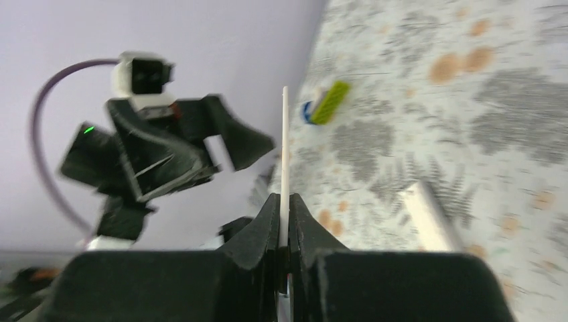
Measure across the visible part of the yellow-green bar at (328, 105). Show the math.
Real span ≈ 9.6 cm
Edge pixels: (316, 124), (344, 82)
Apparent span = √((344 - 316)² + (124 - 82)²) = 50 px
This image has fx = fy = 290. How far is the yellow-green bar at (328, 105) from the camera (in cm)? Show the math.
Distance from the camera = focal length × real span / apparent span = 290 × 9.6 / 50 = 55.7 cm
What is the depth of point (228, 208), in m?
0.86
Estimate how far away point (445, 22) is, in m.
0.37
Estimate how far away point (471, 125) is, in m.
0.32
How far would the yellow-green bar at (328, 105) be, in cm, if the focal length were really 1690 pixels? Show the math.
Distance from the camera = focal length × real span / apparent span = 1690 × 9.6 / 50 = 324.5 cm
